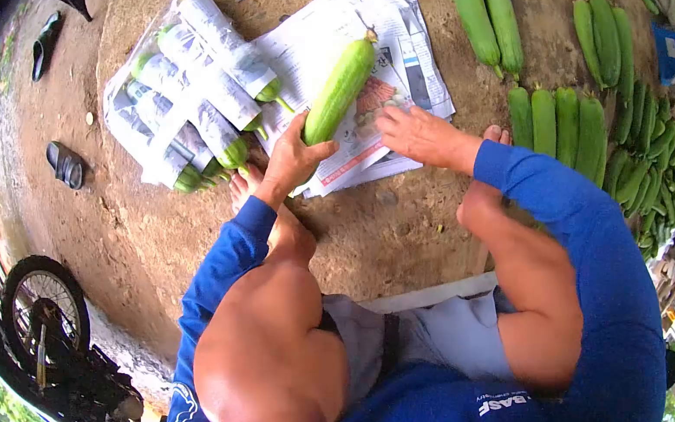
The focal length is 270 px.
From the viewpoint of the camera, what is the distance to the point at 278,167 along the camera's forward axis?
397 millimetres

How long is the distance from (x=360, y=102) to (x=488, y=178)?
0.26m

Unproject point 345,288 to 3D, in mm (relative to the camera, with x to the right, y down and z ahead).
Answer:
(22, 210, 710)

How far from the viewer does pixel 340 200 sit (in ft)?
1.87

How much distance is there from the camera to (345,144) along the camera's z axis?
0.50m

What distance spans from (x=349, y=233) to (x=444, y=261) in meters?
0.28

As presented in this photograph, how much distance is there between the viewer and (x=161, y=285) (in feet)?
2.18

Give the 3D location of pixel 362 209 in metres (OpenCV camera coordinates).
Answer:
(0.054, -0.003, 0.582)

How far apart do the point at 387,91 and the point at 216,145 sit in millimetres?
321

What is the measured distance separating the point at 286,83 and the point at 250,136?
0.13 m

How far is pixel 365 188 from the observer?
55.6cm

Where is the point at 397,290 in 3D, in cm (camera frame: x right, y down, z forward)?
(16.6, 22.1, 70.9)

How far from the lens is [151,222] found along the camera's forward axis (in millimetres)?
567

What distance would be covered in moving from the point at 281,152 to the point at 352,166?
16.1cm

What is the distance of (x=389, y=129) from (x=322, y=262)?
14.63 inches

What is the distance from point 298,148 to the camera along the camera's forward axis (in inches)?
16.08

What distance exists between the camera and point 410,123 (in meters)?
0.40

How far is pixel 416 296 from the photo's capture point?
1.694 feet
